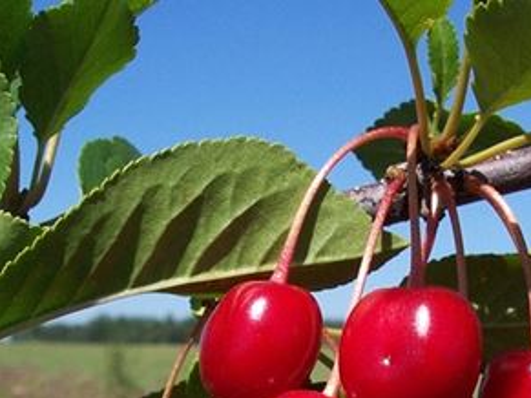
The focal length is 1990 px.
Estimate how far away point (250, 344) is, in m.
0.241
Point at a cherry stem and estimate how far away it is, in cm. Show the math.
Location: (364, 271)
Edges: (327, 395), (396, 176)
Size in pixels = √((396 − 327)² + (395 − 176)²) = 230 px
Physical size ≈ 3.0 cm
Depth = focal length × physical size / size in pixels = 1990 × 3.0 / 230 = 26.0 cm
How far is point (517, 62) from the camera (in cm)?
24.7
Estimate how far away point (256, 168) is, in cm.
25.2
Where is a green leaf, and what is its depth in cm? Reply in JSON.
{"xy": [176, 234], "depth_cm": 25.3}
